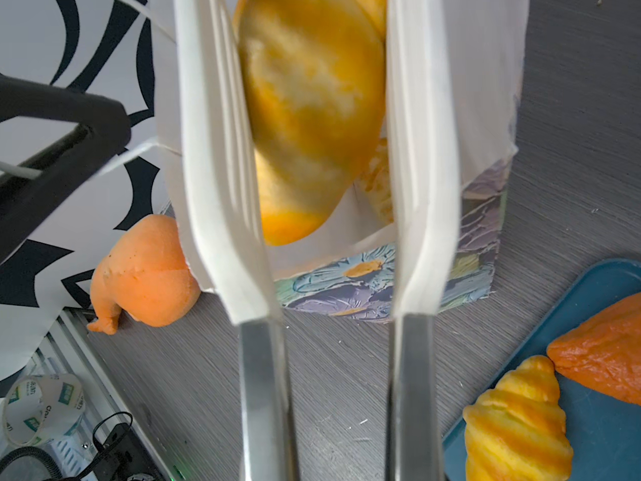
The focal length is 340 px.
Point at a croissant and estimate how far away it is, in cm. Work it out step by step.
Location: (518, 448)
Endpoints: (467, 458), (566, 438)
Size in the image = √((566 − 467)² + (458 − 438)²) = 101 px
Real size ≈ 7.8 cm
Distance = focal length × real size ÷ size in the image = 340 × 7.8 ÷ 101 = 26.3 cm
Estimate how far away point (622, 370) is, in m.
0.255
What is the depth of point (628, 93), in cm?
32.9
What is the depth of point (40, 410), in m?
0.451
